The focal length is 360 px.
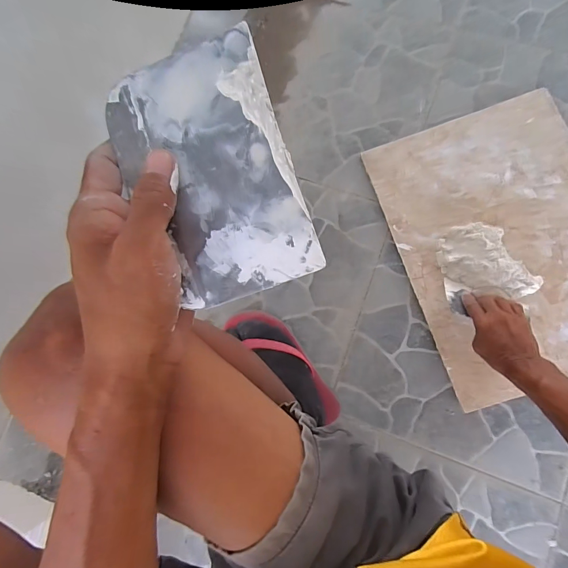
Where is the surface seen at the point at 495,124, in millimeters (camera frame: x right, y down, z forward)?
(390, -294, 664)

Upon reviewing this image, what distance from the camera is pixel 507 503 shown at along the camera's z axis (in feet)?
1.883

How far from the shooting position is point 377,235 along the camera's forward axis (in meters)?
0.668

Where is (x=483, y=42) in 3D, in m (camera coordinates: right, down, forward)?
(0.389, -0.473, 0.703)

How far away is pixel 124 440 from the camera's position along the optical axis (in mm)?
187

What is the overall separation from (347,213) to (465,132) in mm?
263

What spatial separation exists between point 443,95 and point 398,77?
9.4 centimetres

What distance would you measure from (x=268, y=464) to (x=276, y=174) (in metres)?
0.197

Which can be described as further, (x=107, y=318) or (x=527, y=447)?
(x=527, y=447)

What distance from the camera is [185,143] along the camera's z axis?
20.8cm

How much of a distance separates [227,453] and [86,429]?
0.319 feet

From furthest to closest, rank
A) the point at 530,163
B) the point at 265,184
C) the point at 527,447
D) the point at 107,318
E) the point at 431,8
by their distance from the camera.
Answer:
the point at 431,8
the point at 530,163
the point at 527,447
the point at 265,184
the point at 107,318

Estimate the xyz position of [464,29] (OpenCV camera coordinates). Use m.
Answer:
(0.358, -0.507, 0.714)

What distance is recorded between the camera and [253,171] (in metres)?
0.203

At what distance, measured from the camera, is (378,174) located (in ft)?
2.212

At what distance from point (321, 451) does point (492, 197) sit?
561mm

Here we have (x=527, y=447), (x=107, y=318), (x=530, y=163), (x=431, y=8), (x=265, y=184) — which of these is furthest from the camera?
(x=431, y=8)

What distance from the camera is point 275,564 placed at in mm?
258

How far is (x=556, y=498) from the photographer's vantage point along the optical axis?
22.50 inches

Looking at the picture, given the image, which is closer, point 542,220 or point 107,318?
point 107,318

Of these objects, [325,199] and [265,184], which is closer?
[265,184]

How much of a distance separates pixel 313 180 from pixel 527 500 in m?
0.647

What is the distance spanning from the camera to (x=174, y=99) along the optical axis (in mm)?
210
